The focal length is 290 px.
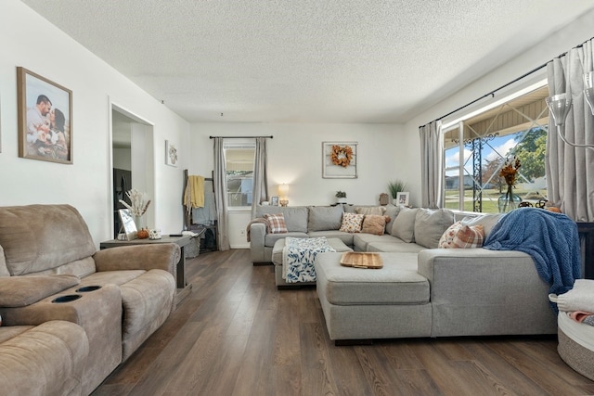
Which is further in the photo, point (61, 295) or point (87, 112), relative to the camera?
point (87, 112)

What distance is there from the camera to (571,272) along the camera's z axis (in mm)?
2041

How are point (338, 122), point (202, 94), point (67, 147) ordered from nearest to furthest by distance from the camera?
point (67, 147) → point (202, 94) → point (338, 122)

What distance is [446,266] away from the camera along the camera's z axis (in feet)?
6.78

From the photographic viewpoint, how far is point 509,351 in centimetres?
196

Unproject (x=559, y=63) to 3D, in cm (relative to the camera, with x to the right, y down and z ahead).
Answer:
(221, -113, 245)

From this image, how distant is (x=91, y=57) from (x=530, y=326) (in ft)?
14.6

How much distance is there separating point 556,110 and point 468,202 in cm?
233

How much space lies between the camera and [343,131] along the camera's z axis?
590cm

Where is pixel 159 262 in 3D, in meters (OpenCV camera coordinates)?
(-1.16, 0.55, 2.44)

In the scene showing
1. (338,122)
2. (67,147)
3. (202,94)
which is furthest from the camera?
(338,122)

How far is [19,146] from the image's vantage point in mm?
2098

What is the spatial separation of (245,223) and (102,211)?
9.93 feet

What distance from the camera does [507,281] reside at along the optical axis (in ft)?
6.76

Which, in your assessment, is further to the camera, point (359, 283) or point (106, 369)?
point (359, 283)

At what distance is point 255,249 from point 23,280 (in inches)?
122

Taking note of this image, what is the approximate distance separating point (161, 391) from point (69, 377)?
19.4 inches

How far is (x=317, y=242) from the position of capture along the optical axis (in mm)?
3809

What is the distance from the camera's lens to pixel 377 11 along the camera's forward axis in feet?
7.47

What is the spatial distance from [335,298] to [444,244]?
1.21m

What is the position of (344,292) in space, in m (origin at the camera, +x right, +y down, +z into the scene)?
(0.33, 0.66, 2.03)

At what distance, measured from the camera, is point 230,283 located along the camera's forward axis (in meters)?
3.53

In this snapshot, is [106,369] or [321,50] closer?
[106,369]
